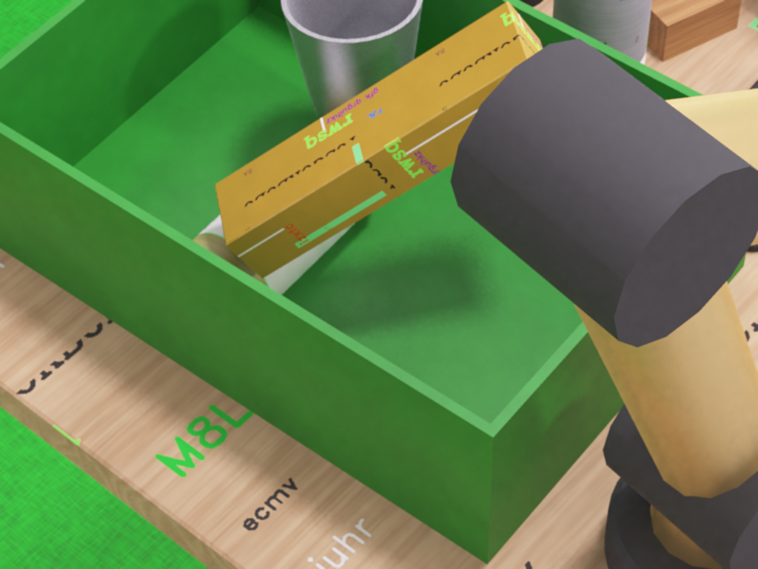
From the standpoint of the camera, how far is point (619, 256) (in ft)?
2.417

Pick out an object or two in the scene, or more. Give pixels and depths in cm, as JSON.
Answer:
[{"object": "cup", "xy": [350, 59], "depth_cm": 118.6}]

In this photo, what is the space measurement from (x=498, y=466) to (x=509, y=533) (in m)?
0.082

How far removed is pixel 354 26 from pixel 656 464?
381mm

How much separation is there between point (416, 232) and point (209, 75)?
189mm

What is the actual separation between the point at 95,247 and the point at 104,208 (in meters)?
0.046

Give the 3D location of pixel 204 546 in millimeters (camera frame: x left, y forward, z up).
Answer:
(95, 1136, -143)

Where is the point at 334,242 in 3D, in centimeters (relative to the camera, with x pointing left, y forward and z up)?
(2.7, 123.3, 2.5)

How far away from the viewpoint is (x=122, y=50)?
128.2 centimetres

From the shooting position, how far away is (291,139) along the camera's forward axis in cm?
115.3

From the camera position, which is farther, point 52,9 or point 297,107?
point 52,9

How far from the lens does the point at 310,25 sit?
124.1 cm

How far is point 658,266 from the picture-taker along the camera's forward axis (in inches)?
29.43

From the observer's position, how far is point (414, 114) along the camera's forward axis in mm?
1106

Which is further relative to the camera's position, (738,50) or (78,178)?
(738,50)

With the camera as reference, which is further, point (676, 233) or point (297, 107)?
point (297, 107)

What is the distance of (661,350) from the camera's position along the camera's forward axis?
2.778ft

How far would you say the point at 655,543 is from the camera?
1.084 meters
